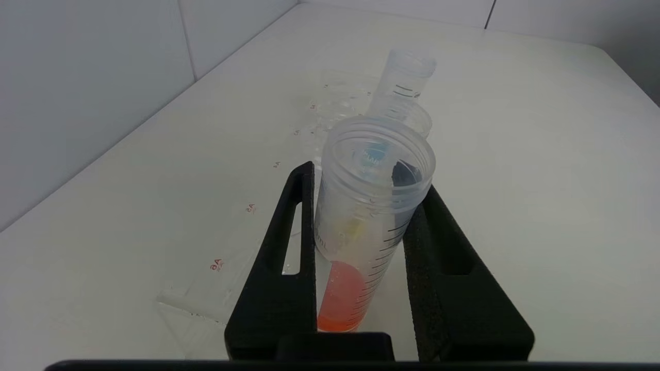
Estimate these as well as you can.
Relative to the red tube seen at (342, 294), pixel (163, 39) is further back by two hundred forty-two millimetres.
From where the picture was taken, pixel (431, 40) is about six hundred seven millimetres away.
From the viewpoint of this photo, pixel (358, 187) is ninety-five millimetres away.
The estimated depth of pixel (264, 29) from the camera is five hundred eighty-nine millimetres.
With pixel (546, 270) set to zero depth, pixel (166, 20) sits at one hundred fourteen millimetres.
